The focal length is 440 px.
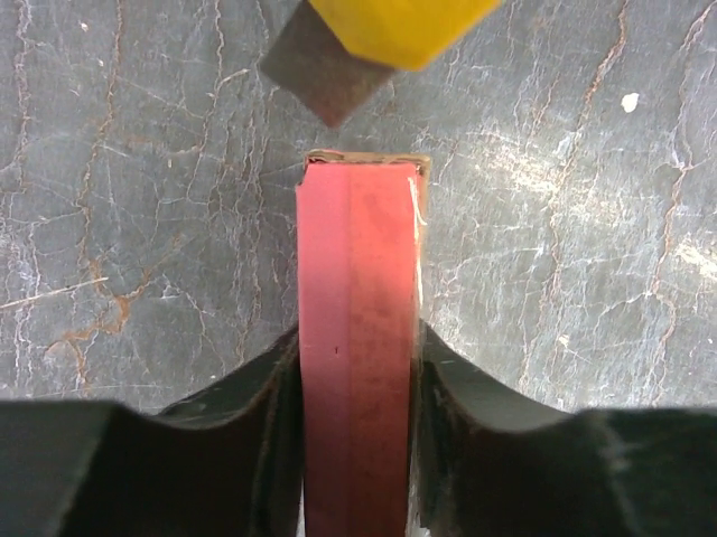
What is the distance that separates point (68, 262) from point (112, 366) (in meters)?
0.045

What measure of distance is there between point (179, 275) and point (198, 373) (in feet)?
0.136

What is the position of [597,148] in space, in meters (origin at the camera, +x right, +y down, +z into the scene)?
(0.091, -0.048, 0.171)

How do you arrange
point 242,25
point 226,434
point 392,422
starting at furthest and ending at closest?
point 242,25, point 392,422, point 226,434

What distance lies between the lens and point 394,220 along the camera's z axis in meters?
0.096

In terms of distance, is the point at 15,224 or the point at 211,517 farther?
the point at 15,224

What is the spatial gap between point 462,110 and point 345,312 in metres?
0.104

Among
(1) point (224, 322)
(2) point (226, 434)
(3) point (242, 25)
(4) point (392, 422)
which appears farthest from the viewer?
(1) point (224, 322)

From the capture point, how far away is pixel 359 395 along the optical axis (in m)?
0.103

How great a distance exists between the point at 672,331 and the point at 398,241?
159 mm

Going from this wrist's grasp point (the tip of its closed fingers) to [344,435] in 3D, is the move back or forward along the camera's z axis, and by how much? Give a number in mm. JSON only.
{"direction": "back", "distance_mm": 44}

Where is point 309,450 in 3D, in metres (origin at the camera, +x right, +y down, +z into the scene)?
(-0.013, 0.044, 0.105)

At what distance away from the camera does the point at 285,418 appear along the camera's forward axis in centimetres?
9.3

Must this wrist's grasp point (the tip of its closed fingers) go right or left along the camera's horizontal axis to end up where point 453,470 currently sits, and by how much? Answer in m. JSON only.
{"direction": "right", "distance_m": 0.017}

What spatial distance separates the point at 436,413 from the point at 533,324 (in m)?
0.110

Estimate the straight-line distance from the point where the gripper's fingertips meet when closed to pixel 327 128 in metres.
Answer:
0.075

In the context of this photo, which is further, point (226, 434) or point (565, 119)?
point (565, 119)

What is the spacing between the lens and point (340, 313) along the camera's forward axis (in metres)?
0.100

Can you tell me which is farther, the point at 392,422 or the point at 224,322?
the point at 224,322

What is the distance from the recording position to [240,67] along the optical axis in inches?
6.24

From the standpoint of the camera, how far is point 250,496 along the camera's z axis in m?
0.067

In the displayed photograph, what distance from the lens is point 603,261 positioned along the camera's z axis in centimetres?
18.0

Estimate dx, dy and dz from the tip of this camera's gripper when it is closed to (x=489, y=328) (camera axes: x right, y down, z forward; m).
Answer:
(0.054, 0.005, 0.034)

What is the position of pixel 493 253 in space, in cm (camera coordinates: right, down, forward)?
(5.2, -0.7, 17.7)

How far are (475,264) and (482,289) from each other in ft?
0.035

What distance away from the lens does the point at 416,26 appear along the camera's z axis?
50 mm

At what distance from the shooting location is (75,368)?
177mm
